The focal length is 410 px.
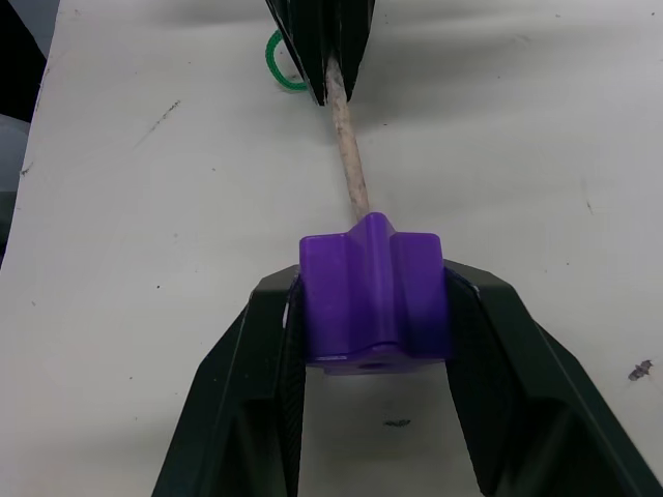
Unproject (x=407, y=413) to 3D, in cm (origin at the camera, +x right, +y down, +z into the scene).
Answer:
(1.8, 3.9, 9.3)

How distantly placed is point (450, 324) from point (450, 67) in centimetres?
9.8

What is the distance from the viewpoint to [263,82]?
0.14 meters

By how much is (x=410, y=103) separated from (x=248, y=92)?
54 mm

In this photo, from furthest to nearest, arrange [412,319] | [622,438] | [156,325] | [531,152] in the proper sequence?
[531,152] → [156,325] → [412,319] → [622,438]

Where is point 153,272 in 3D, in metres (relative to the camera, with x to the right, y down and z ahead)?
(-0.048, 0.008, 0.110)

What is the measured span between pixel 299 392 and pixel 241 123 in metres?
0.09

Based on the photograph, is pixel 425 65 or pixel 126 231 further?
pixel 425 65

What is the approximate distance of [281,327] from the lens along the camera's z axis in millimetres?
69

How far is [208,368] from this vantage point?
6.5 centimetres

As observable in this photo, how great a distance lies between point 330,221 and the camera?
0.379ft

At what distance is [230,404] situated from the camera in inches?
2.28

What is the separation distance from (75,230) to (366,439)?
0.10m

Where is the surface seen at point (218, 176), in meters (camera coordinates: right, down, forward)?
(-0.034, -0.021, 0.122)

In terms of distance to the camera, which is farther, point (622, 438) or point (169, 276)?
point (169, 276)

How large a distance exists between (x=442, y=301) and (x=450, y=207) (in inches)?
1.68

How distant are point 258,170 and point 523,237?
0.260 ft

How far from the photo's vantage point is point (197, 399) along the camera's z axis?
6.0 centimetres

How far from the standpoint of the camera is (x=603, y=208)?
0.12m

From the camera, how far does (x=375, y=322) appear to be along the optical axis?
75 mm

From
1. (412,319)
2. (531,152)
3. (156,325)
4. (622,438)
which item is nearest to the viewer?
(622,438)

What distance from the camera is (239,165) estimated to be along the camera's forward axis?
0.405 ft
